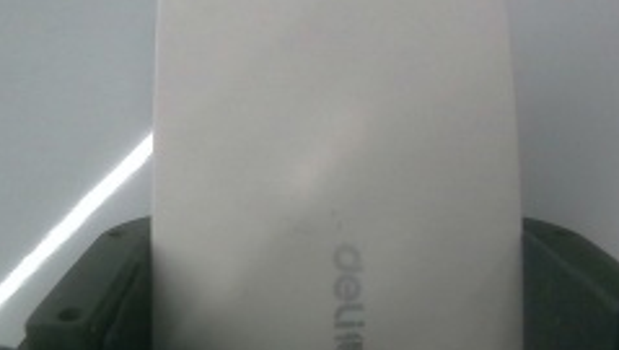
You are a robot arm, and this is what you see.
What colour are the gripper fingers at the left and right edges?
Dark grey or black.
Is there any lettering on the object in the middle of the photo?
Yes, grey lettering.
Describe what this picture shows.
A pale, straight-sided object with grey print on it fills the middle of the view between two dark gripper fingers, with a plain light grey background and a bright streak at the left.
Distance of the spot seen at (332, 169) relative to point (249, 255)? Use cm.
1.9 cm
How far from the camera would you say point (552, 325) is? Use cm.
8.4 cm
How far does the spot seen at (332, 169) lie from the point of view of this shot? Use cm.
9.3 cm
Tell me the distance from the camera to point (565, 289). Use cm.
8.2 cm
